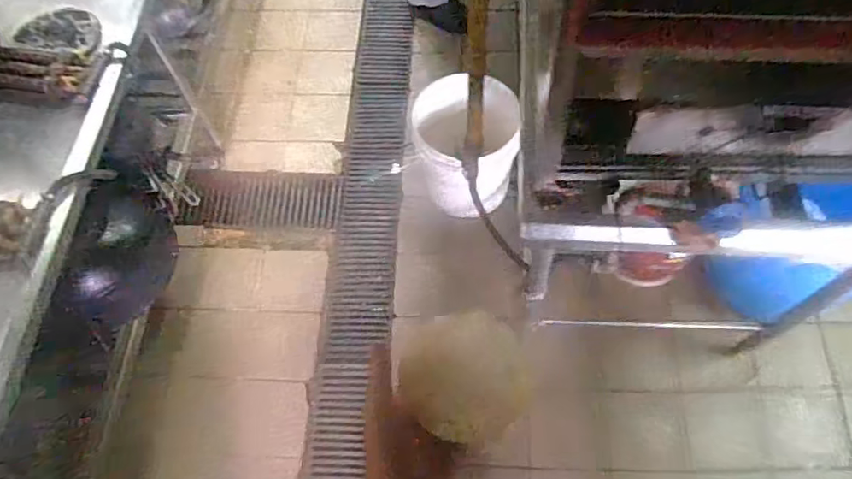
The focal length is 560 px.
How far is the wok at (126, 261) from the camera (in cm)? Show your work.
Endpoints: (145, 182), (96, 329)
Physical span ≈ 40.8 cm
Span in pixels = sqrt((145 - 96)^2 + (329 - 182)^2) = 155 px
Depth = focal length * physical span / span in pixels = 560 * 40.8 / 155 = 147.4 cm
